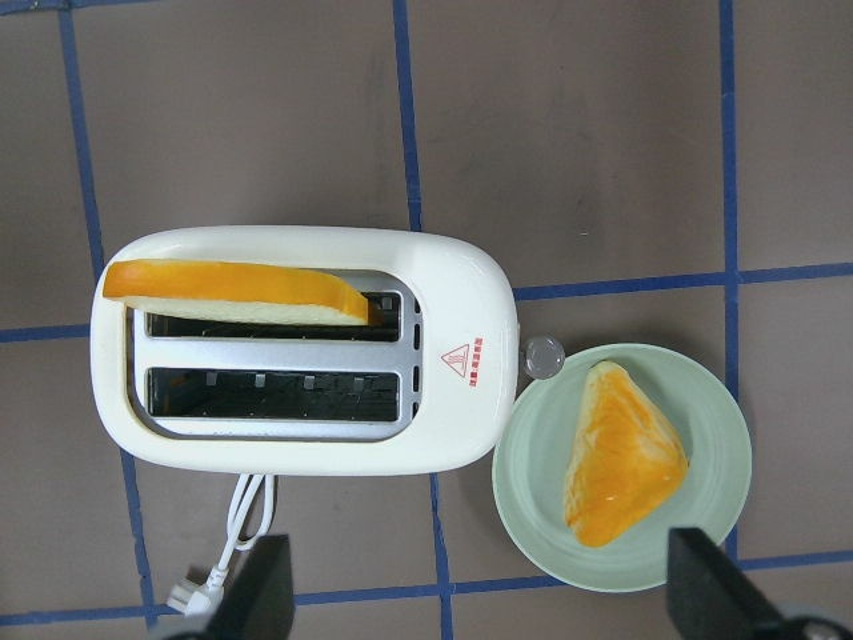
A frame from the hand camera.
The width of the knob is 2 centimeters.
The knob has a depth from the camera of 34 centimeters.
